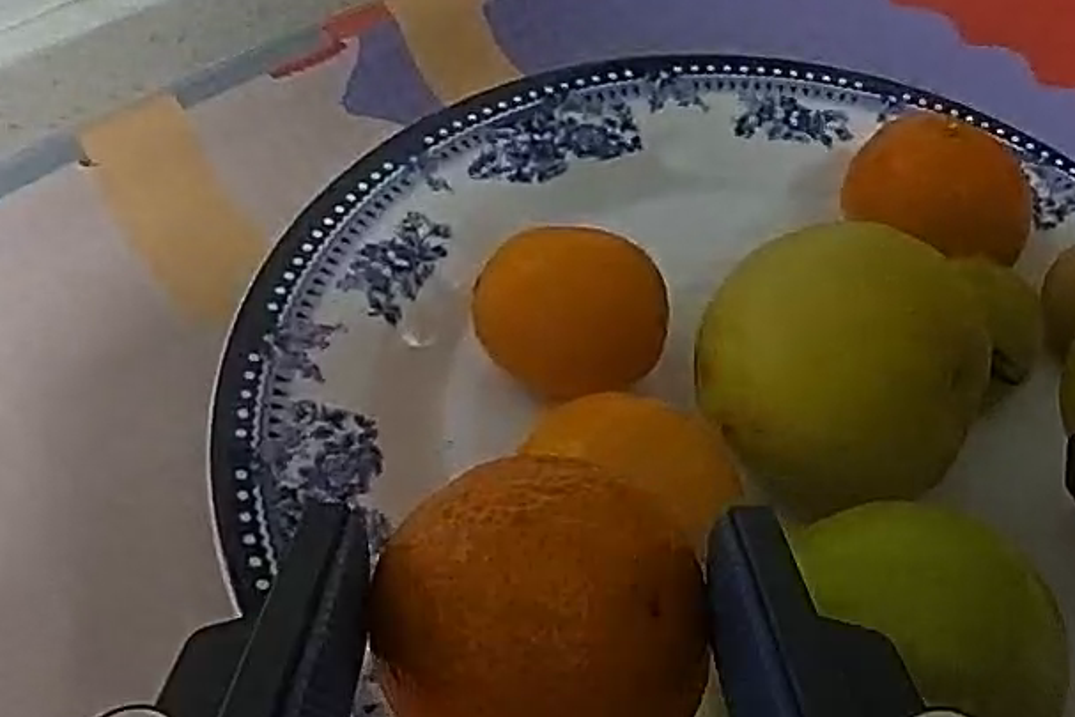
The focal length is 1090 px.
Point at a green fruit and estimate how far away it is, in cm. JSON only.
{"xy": [838, 344], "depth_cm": 16.4}
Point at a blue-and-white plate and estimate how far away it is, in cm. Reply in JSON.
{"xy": [356, 385], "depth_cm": 19.5}
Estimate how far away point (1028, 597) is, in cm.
12.9
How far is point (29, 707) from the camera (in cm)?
15.1
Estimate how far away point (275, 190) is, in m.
0.241
